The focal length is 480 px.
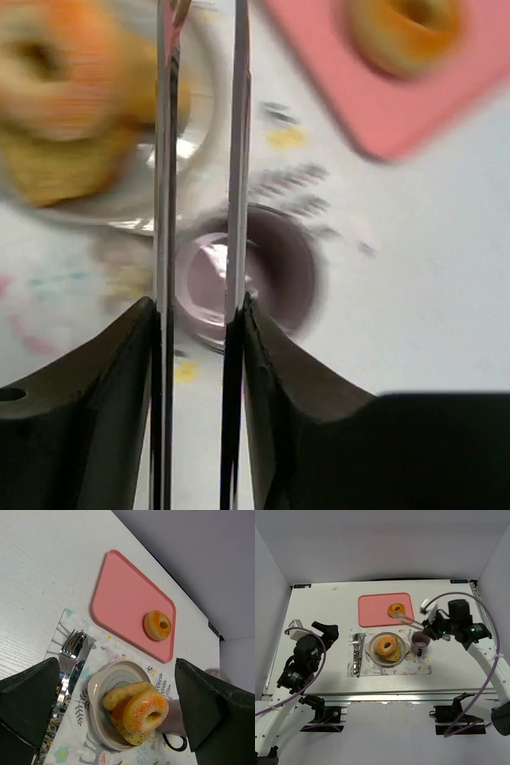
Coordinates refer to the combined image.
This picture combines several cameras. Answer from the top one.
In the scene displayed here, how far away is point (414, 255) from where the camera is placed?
39.6 centimetres

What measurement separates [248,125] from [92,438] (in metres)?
0.318

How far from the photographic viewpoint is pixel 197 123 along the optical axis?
0.345 m

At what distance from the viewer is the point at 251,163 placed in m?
0.365

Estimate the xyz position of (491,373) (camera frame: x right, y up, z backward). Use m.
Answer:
(0.196, -0.098, -0.409)

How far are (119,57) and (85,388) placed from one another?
264 millimetres

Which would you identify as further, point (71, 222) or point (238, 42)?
point (238, 42)

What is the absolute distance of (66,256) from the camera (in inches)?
13.06

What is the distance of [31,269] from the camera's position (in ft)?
1.071

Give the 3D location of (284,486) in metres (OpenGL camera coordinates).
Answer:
(0.004, -0.029, -0.061)

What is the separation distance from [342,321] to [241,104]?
0.184 m

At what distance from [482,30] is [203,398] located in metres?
0.378

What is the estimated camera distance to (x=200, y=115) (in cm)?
34.5

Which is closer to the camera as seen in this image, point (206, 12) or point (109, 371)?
point (109, 371)

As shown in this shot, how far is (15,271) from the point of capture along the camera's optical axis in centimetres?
32.4

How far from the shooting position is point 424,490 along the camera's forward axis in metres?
0.031

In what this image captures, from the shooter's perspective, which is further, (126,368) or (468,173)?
(468,173)

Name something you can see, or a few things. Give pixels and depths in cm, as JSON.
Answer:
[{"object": "purple mug", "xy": [249, 274], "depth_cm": 34.8}]
